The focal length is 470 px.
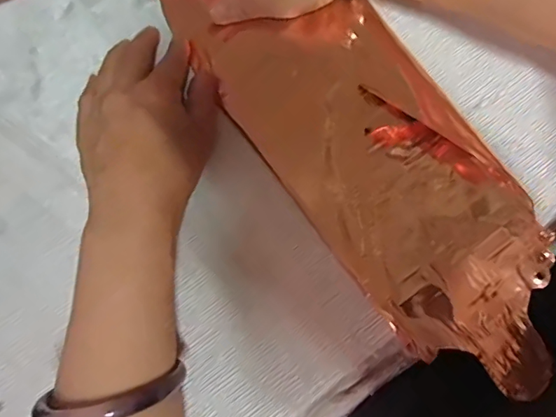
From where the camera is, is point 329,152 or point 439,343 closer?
point 439,343

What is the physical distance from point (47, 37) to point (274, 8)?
0.174m

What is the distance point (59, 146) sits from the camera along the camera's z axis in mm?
349

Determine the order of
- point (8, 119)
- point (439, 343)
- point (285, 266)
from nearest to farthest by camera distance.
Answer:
point (439, 343) → point (285, 266) → point (8, 119)

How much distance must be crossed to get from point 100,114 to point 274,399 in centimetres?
20.5

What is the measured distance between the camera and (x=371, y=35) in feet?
1.111

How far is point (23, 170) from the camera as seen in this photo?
0.347 m

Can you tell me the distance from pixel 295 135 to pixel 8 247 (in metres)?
0.199

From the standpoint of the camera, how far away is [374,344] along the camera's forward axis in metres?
0.293

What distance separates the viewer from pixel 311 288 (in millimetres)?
312

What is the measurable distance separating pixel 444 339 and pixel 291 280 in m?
0.101

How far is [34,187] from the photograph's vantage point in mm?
344

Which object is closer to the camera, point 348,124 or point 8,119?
point 348,124

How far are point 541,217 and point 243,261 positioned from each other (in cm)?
20.2

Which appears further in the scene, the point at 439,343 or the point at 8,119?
the point at 8,119

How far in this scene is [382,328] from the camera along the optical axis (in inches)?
11.40

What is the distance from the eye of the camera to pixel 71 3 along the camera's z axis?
37.1 centimetres

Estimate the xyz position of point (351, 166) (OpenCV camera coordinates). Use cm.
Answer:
(5.2, -2.9, 31.4)

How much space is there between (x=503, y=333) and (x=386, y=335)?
0.235 feet

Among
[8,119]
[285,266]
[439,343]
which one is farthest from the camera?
[8,119]

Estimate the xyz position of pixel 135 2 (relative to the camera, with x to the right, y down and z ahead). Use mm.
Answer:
(-109, -163, 369)

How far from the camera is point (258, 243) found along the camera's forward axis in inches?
12.71

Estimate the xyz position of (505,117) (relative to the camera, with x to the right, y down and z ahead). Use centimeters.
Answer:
(16.5, -6.5, 31.4)
